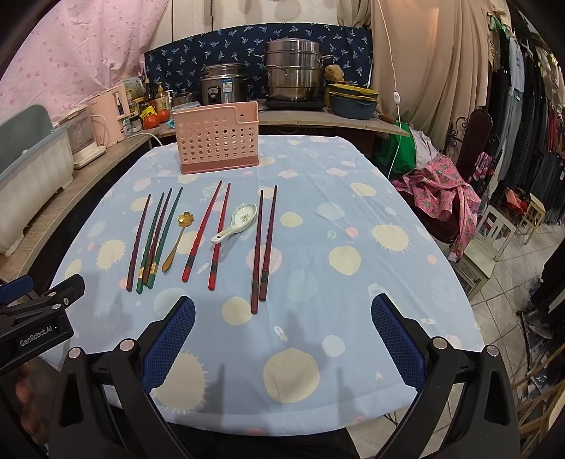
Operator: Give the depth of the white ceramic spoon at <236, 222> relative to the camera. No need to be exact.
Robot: 33 centimetres
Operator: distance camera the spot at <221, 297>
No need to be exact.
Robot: 24 centimetres
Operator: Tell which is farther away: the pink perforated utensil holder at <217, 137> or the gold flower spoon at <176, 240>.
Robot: The pink perforated utensil holder
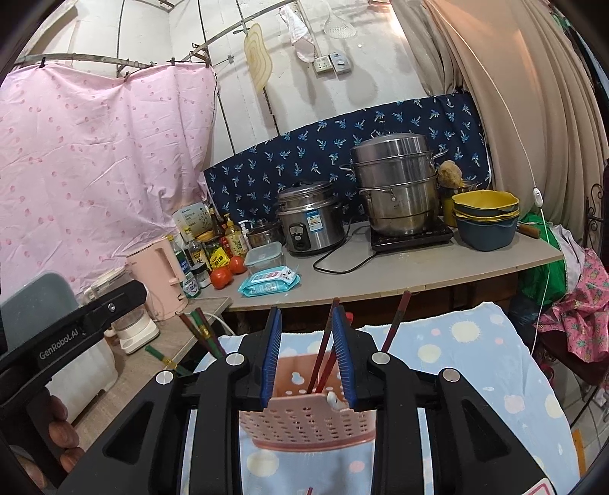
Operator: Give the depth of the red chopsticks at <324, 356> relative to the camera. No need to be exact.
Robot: 26 centimetres
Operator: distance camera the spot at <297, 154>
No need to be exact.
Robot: 105 centimetres
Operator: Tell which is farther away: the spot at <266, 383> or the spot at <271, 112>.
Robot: The spot at <271, 112>
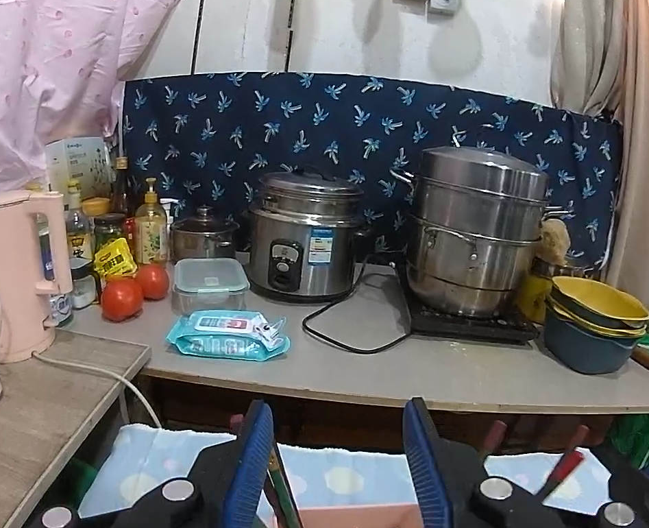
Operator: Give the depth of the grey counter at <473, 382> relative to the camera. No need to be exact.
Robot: 66 centimetres
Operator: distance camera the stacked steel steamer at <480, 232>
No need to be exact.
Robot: 76 centimetres
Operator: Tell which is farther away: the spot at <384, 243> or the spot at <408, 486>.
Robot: The spot at <384, 243>
